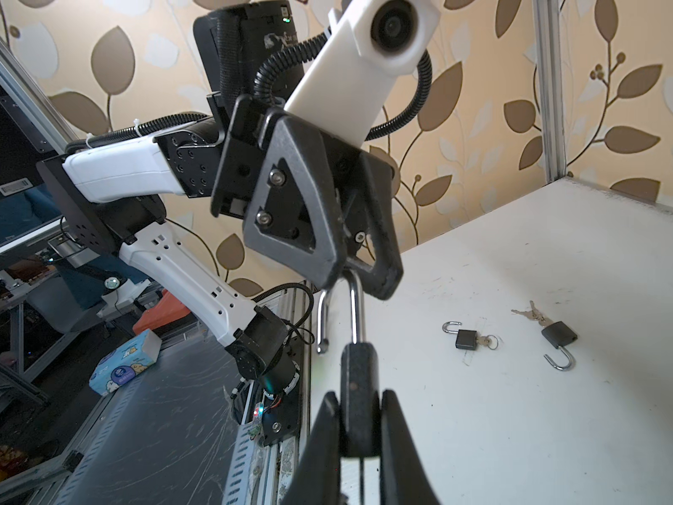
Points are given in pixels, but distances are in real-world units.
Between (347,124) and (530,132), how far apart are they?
76.3 centimetres

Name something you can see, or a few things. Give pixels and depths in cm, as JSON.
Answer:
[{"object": "open padlock", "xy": [559, 336], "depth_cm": 36.8}, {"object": "black padlock", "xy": [357, 376], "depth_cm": 9.0}]

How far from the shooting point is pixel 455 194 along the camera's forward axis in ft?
2.44

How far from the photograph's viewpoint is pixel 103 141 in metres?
0.34

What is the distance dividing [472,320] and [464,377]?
10.2 cm

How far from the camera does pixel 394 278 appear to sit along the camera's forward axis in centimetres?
12.0

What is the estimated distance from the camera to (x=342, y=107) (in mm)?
149

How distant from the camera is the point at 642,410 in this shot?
279 millimetres

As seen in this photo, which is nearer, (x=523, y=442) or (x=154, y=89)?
(x=523, y=442)

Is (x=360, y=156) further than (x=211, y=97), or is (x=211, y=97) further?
(x=211, y=97)

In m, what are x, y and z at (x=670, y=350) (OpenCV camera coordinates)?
(0.402, 0.110, 0.306)

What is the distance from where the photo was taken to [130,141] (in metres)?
0.31

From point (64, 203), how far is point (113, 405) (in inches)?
23.25

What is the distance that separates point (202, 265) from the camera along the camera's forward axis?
1.475 feet

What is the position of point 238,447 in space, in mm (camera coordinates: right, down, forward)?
(-155, 294, 481)

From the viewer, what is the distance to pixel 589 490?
25.7cm

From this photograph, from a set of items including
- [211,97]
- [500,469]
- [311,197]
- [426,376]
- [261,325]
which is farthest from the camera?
[261,325]

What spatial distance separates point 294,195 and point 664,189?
28.45 inches
